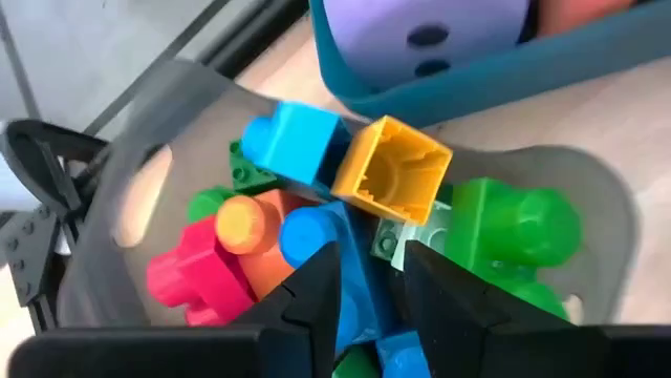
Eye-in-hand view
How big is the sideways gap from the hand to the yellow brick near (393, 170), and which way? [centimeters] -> 1.3 centimeters to the right or so.
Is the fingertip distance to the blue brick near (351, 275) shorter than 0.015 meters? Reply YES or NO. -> NO
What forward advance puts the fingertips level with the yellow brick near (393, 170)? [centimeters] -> Around 4.3 centimeters forward.
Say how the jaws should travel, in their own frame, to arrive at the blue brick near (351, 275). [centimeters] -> The gripper should go 0.5 centimeters to the left, 2.1 centimeters down and 1.8 centimeters forward.
